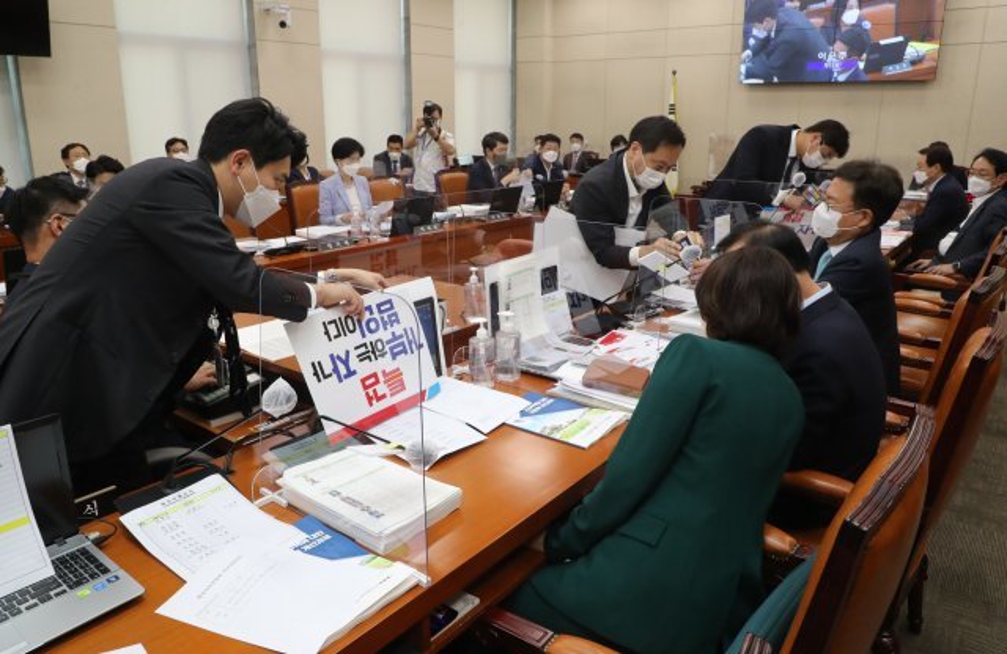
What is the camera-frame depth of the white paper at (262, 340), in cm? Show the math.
Edges: (241, 348), (288, 337)
Physical span parallel to the image plane ≈ 12.7 cm
Span in pixels = √((288 - 241)² + (348 - 337)²) = 48 px
Focal length ≈ 700 px
Depth = focal length × physical span / span in pixels = 700 × 12.7 / 48 = 185.2 cm
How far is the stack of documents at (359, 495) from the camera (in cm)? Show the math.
Edges: (287, 469), (430, 526)
Physical span parallel to the image plane ≈ 29.3 cm
Span in pixels = √((430 - 287)² + (526 - 469)²) = 154 px
Depth = focal length × physical span / span in pixels = 700 × 29.3 / 154 = 133.2 cm
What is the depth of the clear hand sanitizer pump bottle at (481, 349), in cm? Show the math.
Edges: (481, 318), (481, 385)
Physical span parallel to the image plane ≈ 19.5 cm
Span in pixels = 385 - 318 = 67 px
Depth = focal length × physical span / span in pixels = 700 × 19.5 / 67 = 203.7 cm
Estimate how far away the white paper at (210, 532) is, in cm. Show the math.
Edges: (119, 517), (303, 540)
Physical span parallel to the image plane ≈ 33.7 cm
Span in pixels = √((303 - 119)² + (540 - 517)²) = 185 px
Depth = focal length × physical span / span in pixels = 700 × 33.7 / 185 = 127.5 cm
